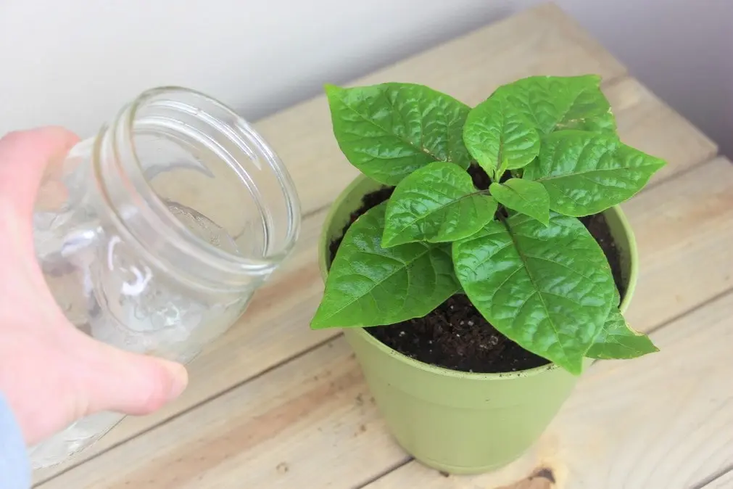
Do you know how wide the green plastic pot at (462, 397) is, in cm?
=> 14 cm
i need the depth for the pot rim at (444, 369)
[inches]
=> 18 in
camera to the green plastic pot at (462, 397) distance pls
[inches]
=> 18 in
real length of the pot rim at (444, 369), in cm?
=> 13 cm
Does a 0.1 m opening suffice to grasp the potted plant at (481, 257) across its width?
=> no
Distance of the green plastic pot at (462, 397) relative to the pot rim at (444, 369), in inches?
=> 1 in
